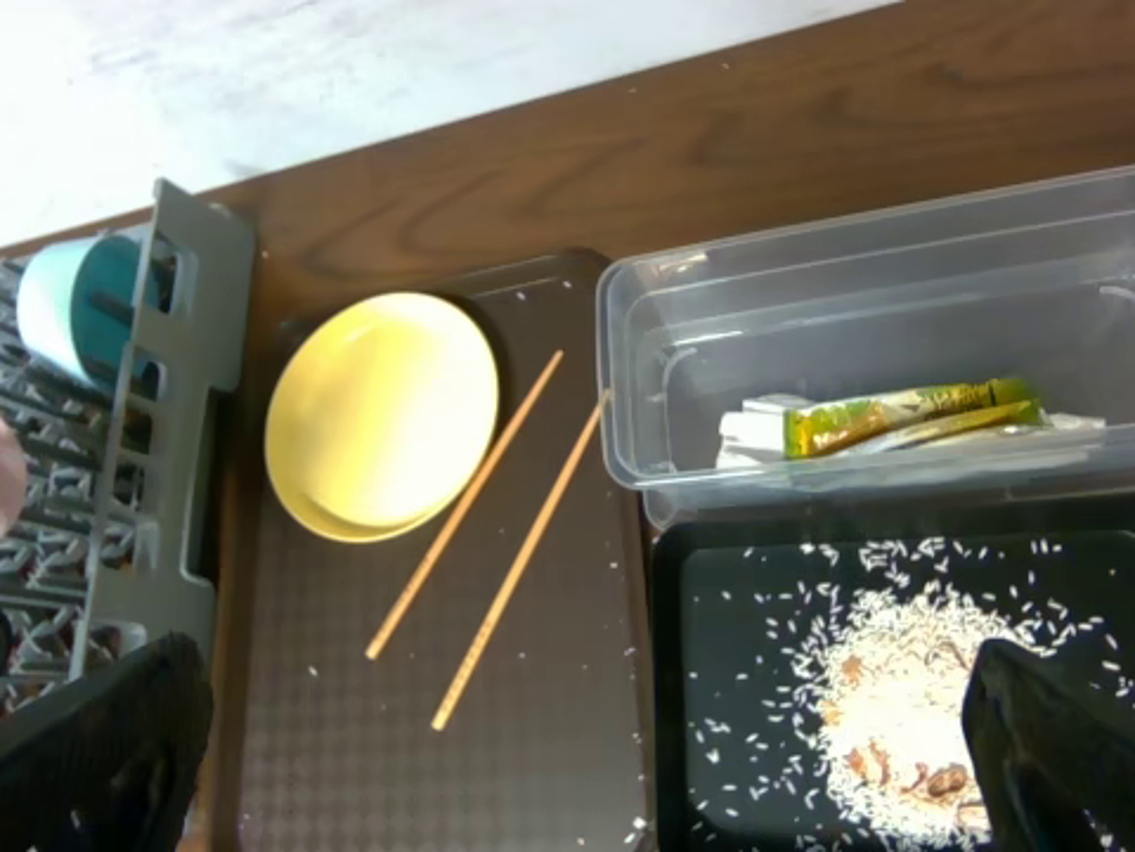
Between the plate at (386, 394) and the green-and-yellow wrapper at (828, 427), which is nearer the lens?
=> green-and-yellow wrapper
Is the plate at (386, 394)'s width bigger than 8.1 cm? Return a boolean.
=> true
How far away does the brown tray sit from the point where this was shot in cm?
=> 45
